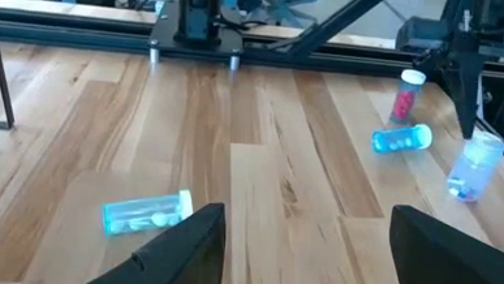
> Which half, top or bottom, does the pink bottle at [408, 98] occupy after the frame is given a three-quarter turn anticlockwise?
bottom
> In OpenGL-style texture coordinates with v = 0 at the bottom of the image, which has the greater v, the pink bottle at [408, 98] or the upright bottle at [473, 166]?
the pink bottle
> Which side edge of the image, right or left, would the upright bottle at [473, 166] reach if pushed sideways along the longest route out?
left
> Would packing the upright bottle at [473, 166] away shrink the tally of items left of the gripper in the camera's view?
no
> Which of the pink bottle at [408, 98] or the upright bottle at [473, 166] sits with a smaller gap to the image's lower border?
the upright bottle
